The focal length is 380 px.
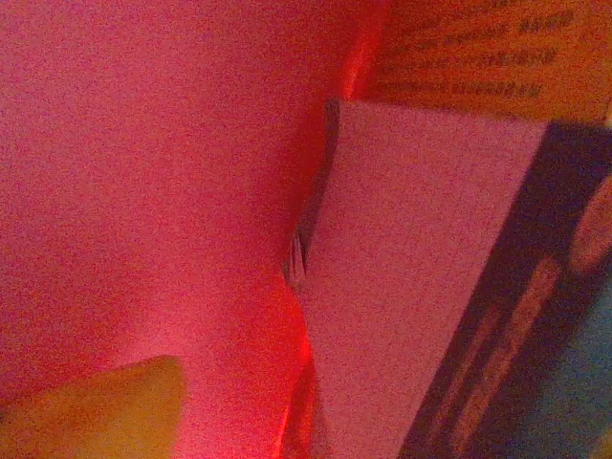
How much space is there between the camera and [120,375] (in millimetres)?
78

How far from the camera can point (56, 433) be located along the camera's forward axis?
2.32 inches

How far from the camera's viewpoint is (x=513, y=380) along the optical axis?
0.156 feet

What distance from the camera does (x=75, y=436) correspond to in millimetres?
58

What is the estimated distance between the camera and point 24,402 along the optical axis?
0.068 metres

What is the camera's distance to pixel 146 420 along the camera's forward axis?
0.228ft

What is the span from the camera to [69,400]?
0.229 ft

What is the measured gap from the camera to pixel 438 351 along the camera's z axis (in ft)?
0.195
